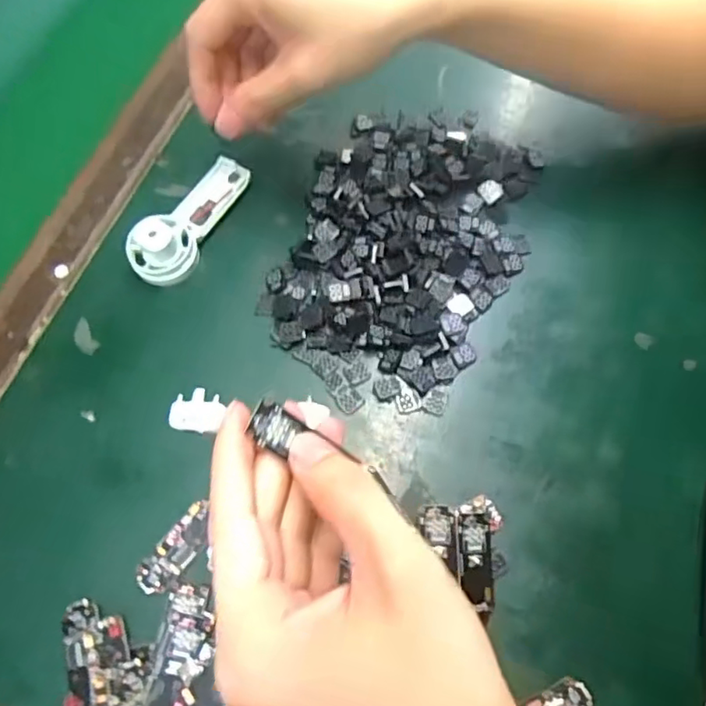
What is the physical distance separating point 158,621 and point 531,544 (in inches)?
7.51

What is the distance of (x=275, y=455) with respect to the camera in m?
0.216

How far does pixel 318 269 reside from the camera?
359mm

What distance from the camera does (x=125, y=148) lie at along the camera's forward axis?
0.403 metres

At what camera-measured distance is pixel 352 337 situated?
345 millimetres

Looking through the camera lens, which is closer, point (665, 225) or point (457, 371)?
point (457, 371)

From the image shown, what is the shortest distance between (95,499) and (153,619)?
7.0 centimetres

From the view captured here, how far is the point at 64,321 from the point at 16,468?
3.48 inches

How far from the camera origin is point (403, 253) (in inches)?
14.18

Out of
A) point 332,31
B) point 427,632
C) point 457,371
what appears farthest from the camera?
point 457,371

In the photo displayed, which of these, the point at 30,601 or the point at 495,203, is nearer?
the point at 30,601

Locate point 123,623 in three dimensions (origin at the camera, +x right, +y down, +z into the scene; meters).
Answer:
(-0.111, 0.131, 0.290)

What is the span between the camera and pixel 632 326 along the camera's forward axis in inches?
13.90

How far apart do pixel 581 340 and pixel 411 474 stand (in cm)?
12.8

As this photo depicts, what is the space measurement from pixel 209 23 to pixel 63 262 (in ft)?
0.556

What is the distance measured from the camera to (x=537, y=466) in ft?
1.057

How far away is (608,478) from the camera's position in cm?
32.1

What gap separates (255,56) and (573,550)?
12.48 inches

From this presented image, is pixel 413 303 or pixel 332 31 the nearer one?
pixel 332 31

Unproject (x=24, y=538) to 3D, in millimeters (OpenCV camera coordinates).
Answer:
(-171, 96, 311)

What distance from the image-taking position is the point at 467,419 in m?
0.333

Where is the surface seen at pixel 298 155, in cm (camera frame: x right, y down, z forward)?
(-3.6, -13.1, 39.6)

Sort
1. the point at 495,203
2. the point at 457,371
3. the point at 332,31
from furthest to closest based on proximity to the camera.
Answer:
the point at 495,203, the point at 457,371, the point at 332,31
